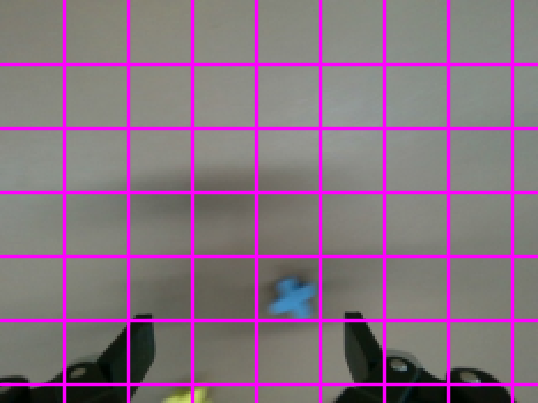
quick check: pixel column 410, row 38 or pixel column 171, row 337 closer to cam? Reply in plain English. Looks like pixel column 410, row 38.
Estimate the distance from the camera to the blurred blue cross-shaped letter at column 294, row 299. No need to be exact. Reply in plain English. Around 8 inches.
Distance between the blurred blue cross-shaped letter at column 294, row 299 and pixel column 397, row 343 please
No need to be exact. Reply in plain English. It's about 3 inches.
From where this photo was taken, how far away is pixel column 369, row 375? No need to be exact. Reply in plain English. Somewhere near 4 inches.
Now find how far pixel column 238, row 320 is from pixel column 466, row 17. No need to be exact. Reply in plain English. It's about 9 inches.
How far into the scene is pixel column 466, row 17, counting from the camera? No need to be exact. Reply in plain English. Pixel column 466, row 17 sits about 8 inches away.
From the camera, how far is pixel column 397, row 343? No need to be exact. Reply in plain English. About 9 inches from the camera.
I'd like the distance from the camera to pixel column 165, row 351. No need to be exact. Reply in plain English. 9 inches, roughly.
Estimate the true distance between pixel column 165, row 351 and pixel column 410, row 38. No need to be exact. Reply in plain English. Around 10 inches, point to point.
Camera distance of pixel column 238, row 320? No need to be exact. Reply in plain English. Looks like 9 inches.
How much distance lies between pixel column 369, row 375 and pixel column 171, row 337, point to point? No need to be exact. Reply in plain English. About 6 inches, straight-line.
